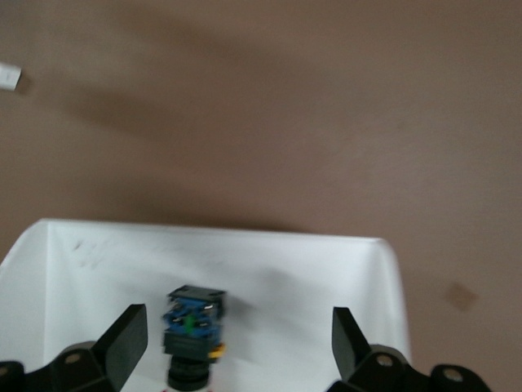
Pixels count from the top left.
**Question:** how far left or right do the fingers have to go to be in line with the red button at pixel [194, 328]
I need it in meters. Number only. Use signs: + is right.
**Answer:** -0.037

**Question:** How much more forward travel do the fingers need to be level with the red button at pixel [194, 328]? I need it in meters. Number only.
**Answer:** 0.055

